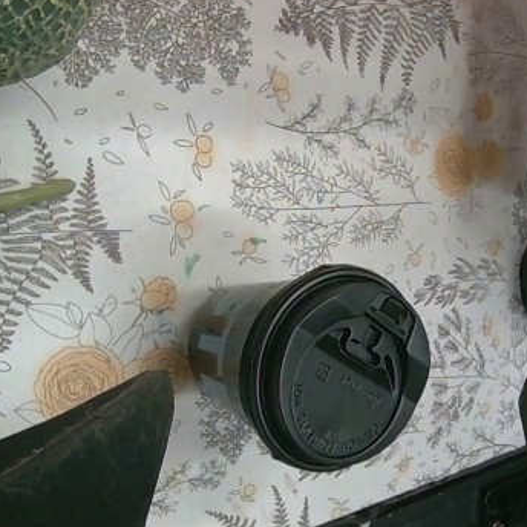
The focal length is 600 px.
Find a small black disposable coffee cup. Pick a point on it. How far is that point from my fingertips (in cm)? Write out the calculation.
Where the fingertips would meet: pixel (347, 389), depth ≈ 14.9 cm
Small black disposable coffee cup: pixel (319, 356), depth ≈ 24.1 cm
Forward = object depth - fingertip depth = 24.1 - 14.9 = 9.2 cm
Right of the fingertips ≈ -1.2 cm
Down from the fingertips ≈ -0.2 cm
Straight-line distance = √(forward² + right² + down²) = √(9.2² + (-1.2)² + (-0.2)²) = 9.3 cm
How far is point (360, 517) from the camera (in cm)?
41.2
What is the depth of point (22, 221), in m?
0.257
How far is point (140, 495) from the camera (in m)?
0.128
